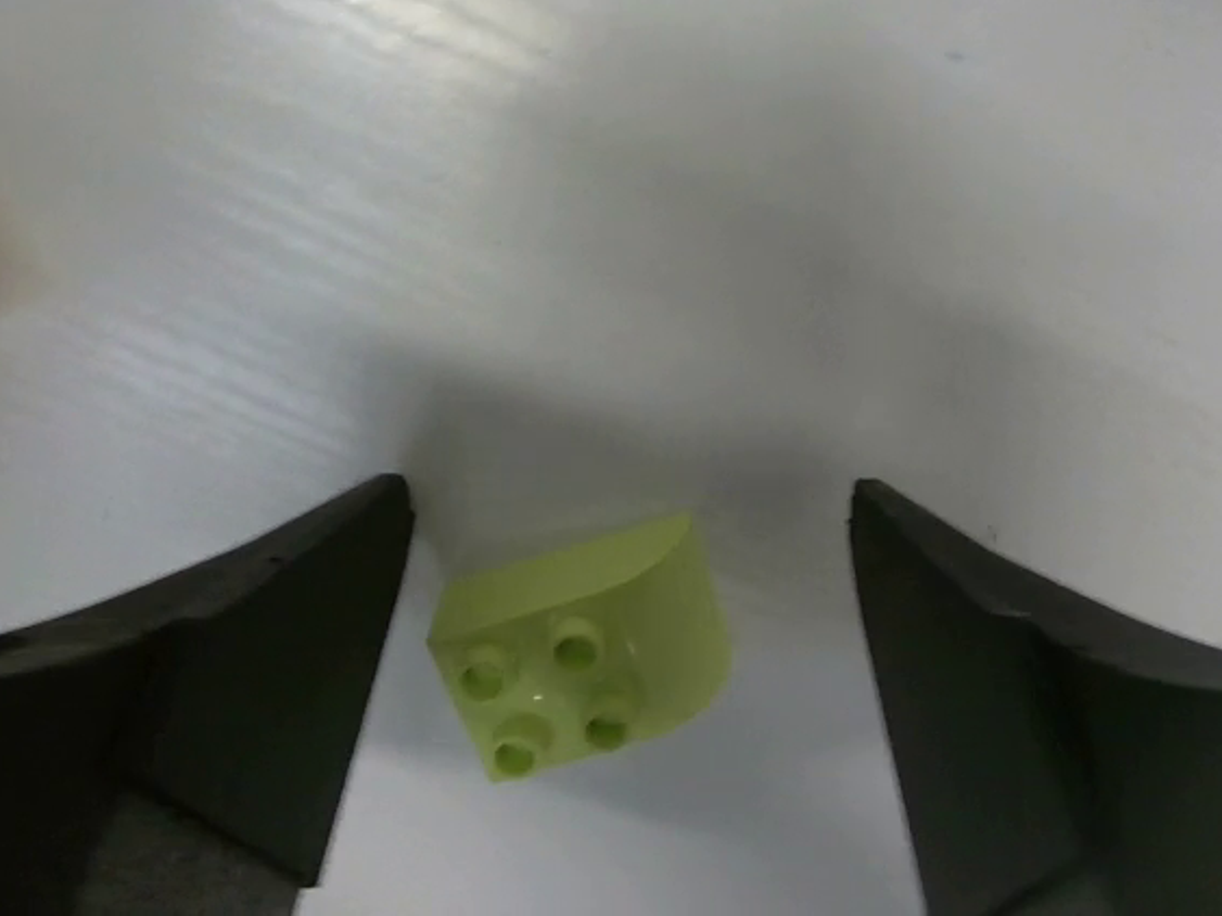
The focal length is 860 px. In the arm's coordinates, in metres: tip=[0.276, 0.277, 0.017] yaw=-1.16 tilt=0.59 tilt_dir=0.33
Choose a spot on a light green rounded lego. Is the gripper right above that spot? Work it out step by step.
Light green rounded lego: pixel (578, 673)
Where the gripper would land: (626, 489)
Offset right in the picture ≈ -0.009 m
Offset up in the picture ≈ -0.025 m
Picture right, in the arm's axes = (cos(yaw), sin(yaw)) = (cos(-1.16), sin(-1.16)) = (0.399, -0.917)
Picture up, in the arm's axes = (-sin(yaw), cos(yaw)) = (0.917, 0.399)
Move = offset right * picture right + offset up * picture up = -0.009 * (0.399, -0.917) + (-0.025) * (0.917, 0.399) = (-0.027, -0.002) m
Goal = tip + move = (0.276, 0.277) + (-0.027, -0.002) = (0.249, 0.275) m
Length of the move = sqrt((-0.027)^2 + (-0.002)^2) = 0.027 m
Lined up (within 0.02 m)? 0.027 >= 0.02, so no
